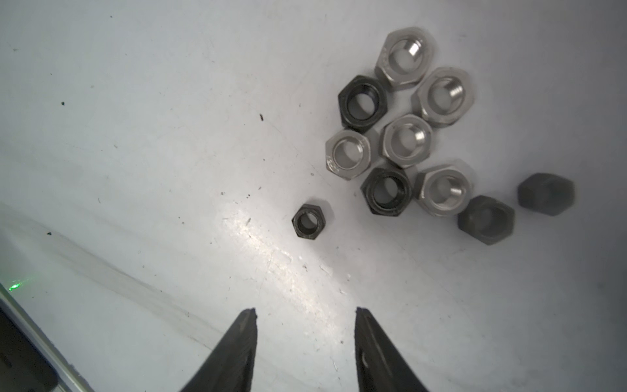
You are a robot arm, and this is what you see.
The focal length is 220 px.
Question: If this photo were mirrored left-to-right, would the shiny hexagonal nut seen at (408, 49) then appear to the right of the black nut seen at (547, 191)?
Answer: yes

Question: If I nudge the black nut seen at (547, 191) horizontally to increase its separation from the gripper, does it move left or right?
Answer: right

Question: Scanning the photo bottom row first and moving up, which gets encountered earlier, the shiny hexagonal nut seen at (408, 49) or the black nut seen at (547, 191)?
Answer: the black nut

